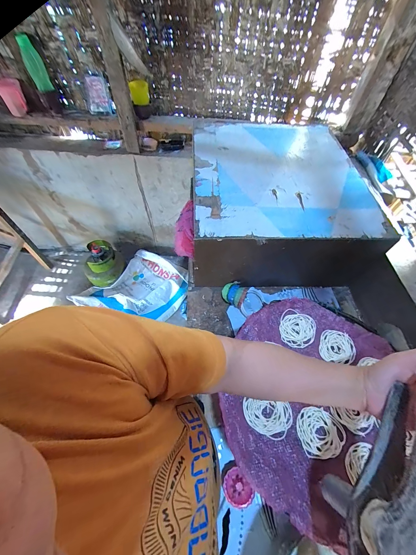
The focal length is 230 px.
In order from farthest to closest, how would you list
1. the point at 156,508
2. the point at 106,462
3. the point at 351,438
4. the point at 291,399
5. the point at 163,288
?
the point at 163,288 → the point at 351,438 → the point at 291,399 → the point at 156,508 → the point at 106,462

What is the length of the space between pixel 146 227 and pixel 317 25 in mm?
1197

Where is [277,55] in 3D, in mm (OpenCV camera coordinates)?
(275, -877, 898)

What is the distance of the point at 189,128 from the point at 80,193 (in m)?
0.678

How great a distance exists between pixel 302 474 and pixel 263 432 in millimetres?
73

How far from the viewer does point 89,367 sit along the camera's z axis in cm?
18.6

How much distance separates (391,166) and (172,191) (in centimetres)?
101.2

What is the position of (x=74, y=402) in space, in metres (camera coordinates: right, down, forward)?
(-0.103, 0.096, 0.175)

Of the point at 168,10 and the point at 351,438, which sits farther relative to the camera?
the point at 168,10

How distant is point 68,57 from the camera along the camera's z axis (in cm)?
89.0

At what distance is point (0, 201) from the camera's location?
1344 millimetres

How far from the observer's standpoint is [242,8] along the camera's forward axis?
0.793m

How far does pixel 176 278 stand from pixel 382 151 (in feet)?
3.963

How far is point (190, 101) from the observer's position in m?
1.055

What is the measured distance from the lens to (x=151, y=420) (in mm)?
220

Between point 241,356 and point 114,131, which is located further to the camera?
point 114,131

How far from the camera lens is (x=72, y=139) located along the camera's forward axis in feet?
3.734

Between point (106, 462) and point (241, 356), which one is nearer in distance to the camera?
point (106, 462)

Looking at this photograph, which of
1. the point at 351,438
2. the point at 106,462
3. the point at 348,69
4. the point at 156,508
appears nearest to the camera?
the point at 106,462

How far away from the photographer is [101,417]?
0.598ft

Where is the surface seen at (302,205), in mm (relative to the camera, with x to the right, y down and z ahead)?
(259, -198, 624)

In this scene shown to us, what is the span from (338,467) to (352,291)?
560 millimetres

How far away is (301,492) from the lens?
12.79 inches
